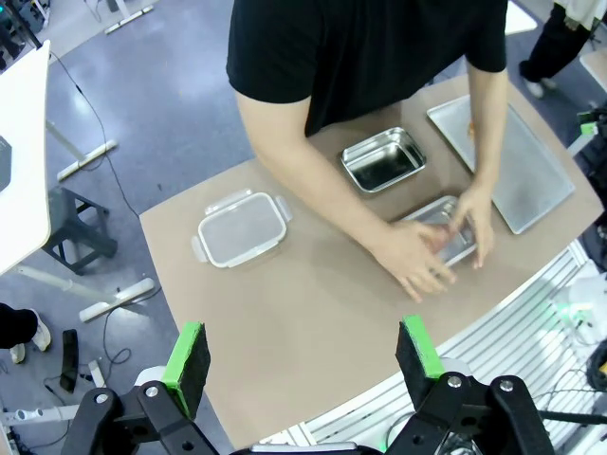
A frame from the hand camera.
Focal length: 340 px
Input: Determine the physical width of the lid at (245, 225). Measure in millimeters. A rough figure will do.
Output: 210
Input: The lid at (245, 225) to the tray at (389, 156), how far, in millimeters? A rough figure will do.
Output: 391
